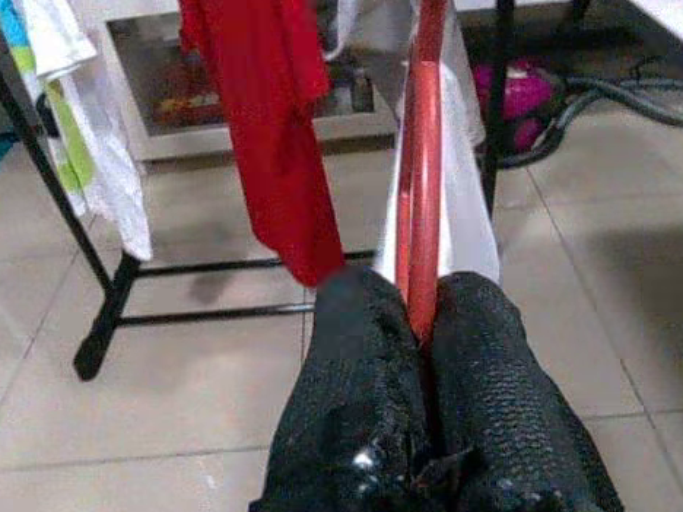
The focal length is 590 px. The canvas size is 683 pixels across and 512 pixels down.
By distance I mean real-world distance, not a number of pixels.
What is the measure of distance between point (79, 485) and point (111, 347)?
269 millimetres

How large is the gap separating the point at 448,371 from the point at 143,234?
3.014ft

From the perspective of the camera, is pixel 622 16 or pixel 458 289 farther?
pixel 622 16

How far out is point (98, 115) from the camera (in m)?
0.82

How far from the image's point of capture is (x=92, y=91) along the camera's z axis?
790 millimetres

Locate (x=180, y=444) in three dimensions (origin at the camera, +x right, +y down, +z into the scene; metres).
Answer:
(-0.257, 0.300, 0.959)

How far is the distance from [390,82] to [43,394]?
0.81 meters

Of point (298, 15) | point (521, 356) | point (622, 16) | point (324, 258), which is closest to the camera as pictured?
point (521, 356)

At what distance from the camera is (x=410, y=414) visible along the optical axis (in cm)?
6.2

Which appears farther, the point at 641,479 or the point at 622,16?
the point at 641,479

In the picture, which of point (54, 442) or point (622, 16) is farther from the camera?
point (54, 442)

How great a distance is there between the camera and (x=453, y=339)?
0.07 metres

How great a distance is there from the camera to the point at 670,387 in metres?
0.92

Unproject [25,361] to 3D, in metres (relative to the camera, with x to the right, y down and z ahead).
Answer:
(-0.593, 0.196, 1.129)

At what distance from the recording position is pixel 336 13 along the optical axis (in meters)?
0.72

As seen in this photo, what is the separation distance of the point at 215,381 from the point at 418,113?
100.5 centimetres

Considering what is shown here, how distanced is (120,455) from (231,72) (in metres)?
0.63

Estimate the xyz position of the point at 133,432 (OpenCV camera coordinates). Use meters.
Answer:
(-0.340, 0.289, 0.985)

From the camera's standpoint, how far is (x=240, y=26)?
30.63 inches

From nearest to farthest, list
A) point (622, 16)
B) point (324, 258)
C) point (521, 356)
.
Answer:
point (521, 356), point (622, 16), point (324, 258)

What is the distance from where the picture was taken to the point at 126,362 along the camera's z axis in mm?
1096

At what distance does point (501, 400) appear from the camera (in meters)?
0.06

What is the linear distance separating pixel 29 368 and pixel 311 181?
2.176 feet
